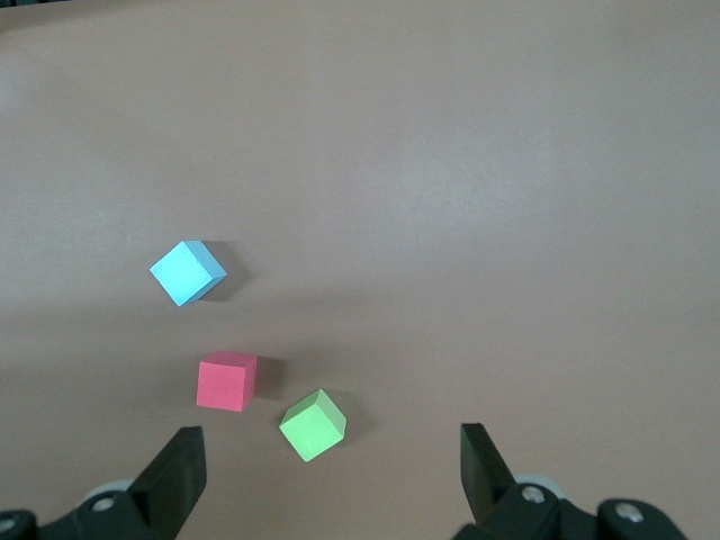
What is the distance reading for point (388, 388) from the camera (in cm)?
61.0

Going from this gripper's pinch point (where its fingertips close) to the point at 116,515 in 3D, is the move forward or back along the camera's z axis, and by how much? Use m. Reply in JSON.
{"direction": "back", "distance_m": 0.066}

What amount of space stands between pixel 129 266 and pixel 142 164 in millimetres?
143

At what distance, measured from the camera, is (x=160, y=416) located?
0.628m

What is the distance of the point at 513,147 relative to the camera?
57.7cm

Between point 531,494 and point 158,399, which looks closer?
point 531,494

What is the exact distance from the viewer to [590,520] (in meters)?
0.101

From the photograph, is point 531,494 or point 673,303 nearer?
point 531,494

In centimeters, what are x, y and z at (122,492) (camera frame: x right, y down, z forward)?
(-6.0, 5.5, 10.7)

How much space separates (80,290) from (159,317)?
0.121 meters

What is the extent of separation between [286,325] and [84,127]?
0.395 m

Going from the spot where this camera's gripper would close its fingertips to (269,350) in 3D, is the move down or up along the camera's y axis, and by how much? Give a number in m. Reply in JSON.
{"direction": "down", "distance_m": 0.051}

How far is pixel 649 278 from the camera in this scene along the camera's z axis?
581mm

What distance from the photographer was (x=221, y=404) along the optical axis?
22.14 inches

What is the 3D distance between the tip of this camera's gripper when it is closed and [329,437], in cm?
42.1

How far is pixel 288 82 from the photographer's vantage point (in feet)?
1.918

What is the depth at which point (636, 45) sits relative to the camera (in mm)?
560

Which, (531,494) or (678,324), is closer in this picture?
(531,494)

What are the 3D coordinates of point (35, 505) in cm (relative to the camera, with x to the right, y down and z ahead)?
(-48.9, 35.0, 64.6)

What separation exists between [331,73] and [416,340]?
37.9cm

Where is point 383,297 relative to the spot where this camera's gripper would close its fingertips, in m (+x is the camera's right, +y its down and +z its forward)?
(0.039, -0.024, 0.436)

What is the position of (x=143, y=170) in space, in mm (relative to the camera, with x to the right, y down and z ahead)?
(-305, -141, 602)

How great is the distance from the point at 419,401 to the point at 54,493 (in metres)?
0.560

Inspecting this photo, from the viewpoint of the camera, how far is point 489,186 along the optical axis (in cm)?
58.2

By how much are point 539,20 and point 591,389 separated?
0.500m
